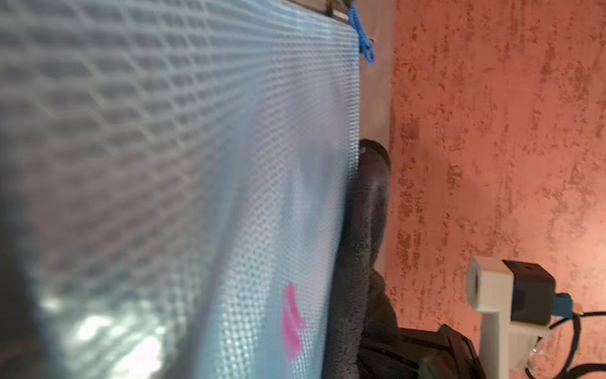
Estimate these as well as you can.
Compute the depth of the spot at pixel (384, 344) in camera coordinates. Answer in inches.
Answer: Around 10.0 in.
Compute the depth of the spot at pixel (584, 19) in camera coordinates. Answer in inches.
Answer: Around 18.0 in.
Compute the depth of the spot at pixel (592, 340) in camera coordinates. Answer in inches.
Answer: Around 23.2 in.
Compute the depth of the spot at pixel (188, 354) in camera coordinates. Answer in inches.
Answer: Around 3.7 in.
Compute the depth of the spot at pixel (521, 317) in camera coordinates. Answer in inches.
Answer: Around 8.9 in.
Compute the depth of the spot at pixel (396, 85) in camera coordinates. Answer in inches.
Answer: Around 22.2 in.
